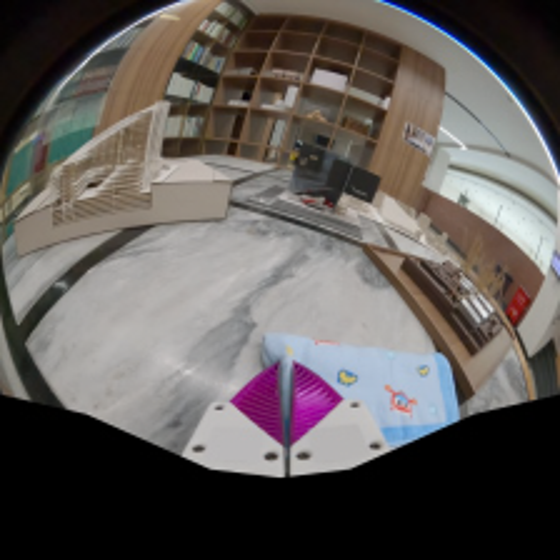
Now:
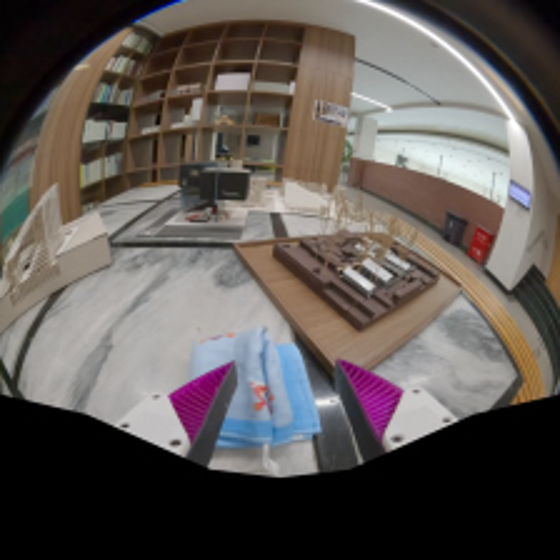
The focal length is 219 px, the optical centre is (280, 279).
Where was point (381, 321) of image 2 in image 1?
[482, 351]
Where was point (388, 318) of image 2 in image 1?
[484, 350]
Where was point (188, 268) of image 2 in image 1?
[327, 254]
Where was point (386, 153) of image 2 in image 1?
[451, 189]
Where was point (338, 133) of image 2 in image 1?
[422, 160]
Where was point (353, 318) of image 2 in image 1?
[470, 344]
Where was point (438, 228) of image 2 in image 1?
[485, 278]
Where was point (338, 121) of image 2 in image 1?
[424, 148]
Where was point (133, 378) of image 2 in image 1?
hidden
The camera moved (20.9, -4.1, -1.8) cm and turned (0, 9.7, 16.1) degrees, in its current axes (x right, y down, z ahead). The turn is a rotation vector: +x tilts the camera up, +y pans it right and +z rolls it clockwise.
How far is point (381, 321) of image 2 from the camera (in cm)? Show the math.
In image 1: (482, 351)
Lens distortion: too large to triangulate
Estimated depth ≈ 37.6 cm
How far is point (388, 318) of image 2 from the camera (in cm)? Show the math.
In image 1: (484, 350)
Lens distortion: too large to triangulate
Estimated depth ≈ 38.5 cm
